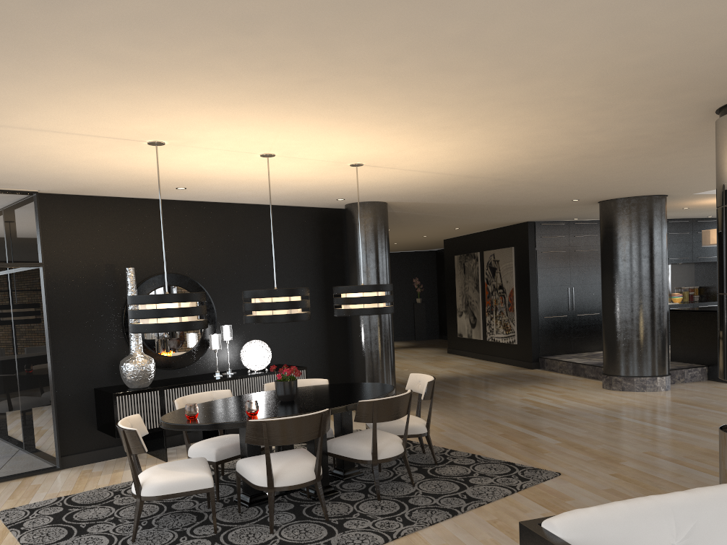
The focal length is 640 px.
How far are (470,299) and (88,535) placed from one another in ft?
35.1

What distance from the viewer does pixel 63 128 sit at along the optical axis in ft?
13.5

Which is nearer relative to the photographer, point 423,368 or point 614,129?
point 614,129

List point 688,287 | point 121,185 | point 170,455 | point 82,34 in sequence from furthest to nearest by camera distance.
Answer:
point 688,287, point 170,455, point 121,185, point 82,34

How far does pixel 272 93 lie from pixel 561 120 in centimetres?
207

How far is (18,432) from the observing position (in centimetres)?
600

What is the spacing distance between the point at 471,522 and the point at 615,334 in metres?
5.70

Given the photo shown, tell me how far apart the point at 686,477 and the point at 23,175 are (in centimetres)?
600

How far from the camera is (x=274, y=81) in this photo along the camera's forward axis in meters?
3.42

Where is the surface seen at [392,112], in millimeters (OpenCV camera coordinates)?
(184, -996, 4124)

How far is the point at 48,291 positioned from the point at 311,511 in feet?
11.7

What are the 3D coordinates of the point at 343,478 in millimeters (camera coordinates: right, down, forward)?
(-170, 1755, 5305)

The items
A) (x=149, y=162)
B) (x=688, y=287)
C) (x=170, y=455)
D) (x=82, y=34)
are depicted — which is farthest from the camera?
(x=688, y=287)

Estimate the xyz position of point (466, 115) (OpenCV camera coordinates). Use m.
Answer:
(0.67, -1.02, 4.28)

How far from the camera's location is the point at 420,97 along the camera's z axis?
3.82 metres

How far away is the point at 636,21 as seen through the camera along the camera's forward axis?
288 centimetres

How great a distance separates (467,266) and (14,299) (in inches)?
386

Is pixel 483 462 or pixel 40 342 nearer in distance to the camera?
pixel 483 462

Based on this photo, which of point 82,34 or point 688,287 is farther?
point 688,287

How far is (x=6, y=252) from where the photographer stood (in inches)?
239

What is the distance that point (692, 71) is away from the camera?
3.60 m

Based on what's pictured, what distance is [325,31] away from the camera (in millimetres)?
2812

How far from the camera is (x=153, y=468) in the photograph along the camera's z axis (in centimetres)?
449
